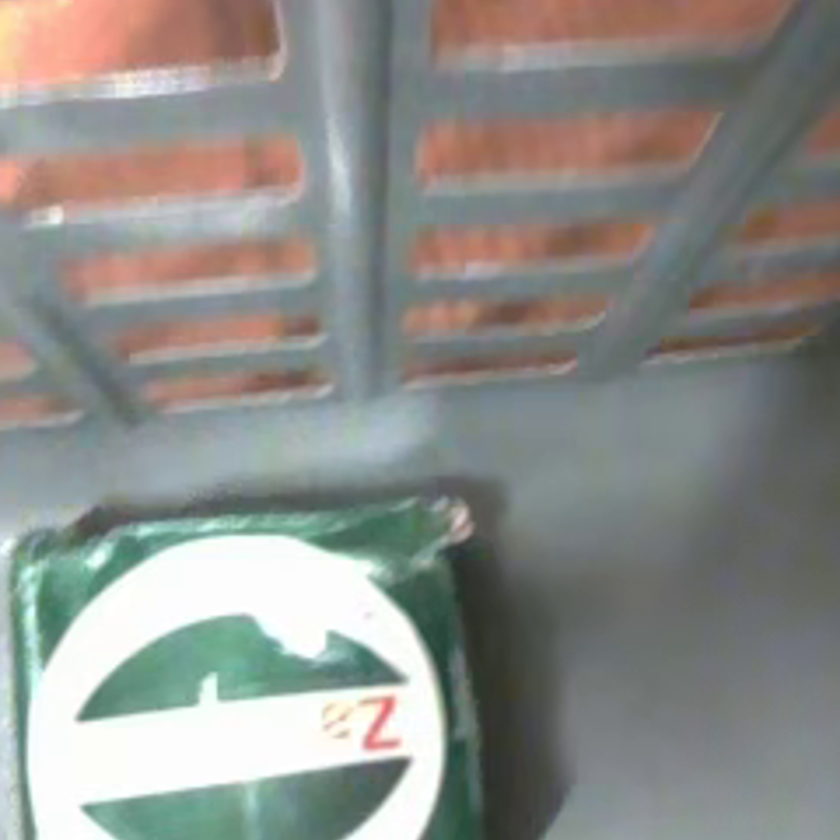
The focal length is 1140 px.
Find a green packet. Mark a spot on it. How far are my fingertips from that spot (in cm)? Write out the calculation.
Where the fingertips would meet: pixel (462, 810), depth ≈ 9.5 cm
Green packet: pixel (243, 691), depth ≈ 15.6 cm
Forward = object depth - fingertip depth = 15.6 - 9.5 = 6.1 cm
Right of the fingertips ≈ -3.1 cm
Down from the fingertips ≈ 0.5 cm
Total distance = sqrt(forward^2 + right^2 + down^2) = sqrt(6.1^2 + (-3.1)^2 + 0.5^2) = 6.9 cm
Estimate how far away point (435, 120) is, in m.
0.097
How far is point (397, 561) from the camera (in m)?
0.163
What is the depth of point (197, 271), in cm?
12.2
